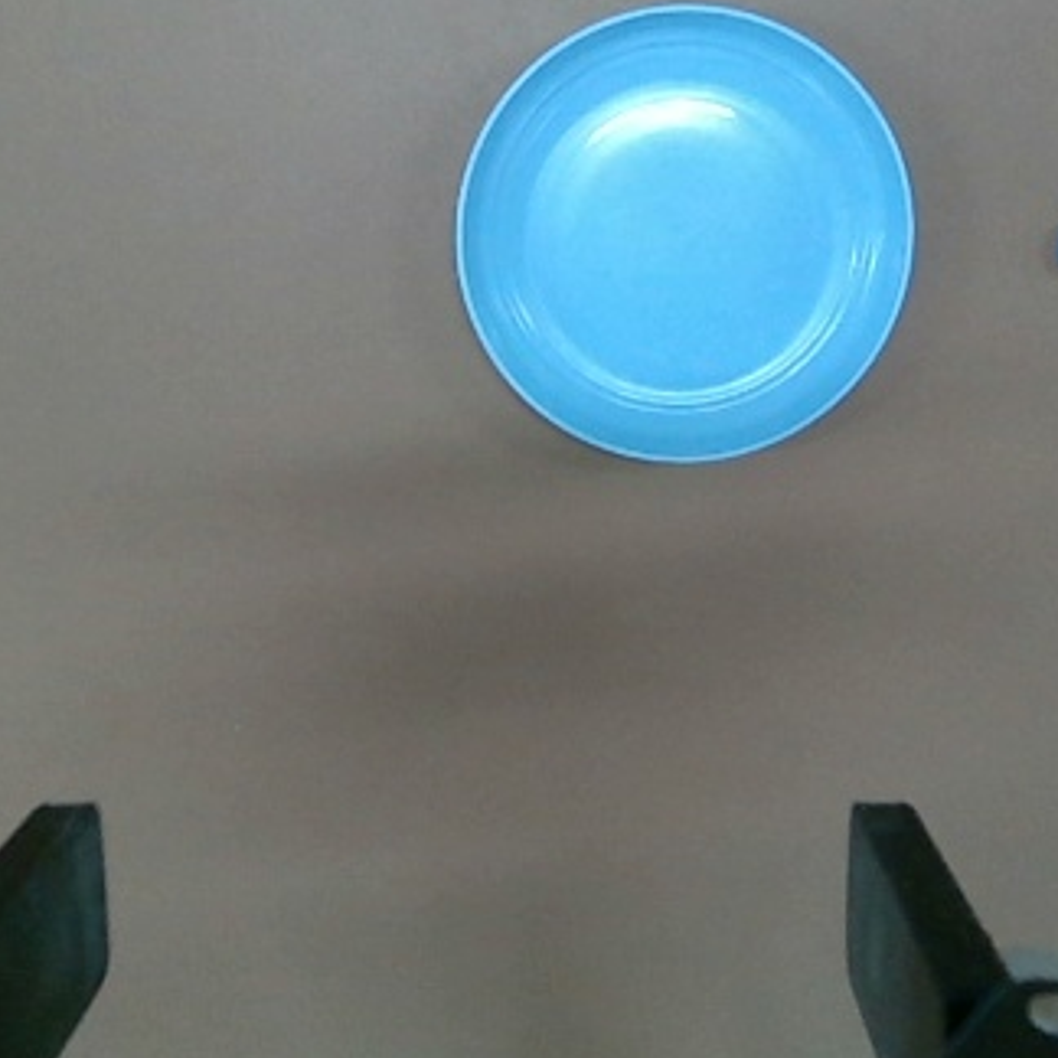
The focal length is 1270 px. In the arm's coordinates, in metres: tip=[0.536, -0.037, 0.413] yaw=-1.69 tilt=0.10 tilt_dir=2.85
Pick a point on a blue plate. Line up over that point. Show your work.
Blue plate: at (687, 233)
Going straight down, the gripper lands at: (551, 320)
Error right in the picture ~ 0.061 m
Error up in the picture ~ 0.038 m
Picture right, in the arm's axes = (cos(yaw), sin(yaw)) = (cos(-1.69), sin(-1.69)) = (-0.119, -0.993)
Picture up, in the arm's axes = (-sin(yaw), cos(yaw)) = (0.993, -0.119)
Move = error right * picture right + error up * picture up = 0.061 * (-0.119, -0.993) + 0.038 * (0.993, -0.119) = (0.030, -0.065) m
New position = tip + move = (0.536, -0.037) + (0.030, -0.065) = (0.566, -0.102) m
Length of the move = sqrt(0.030**2 + (-0.065)**2) = 0.072 m
Lined up before moving (within 0.02 m)? 0.072 >= 0.02, so no
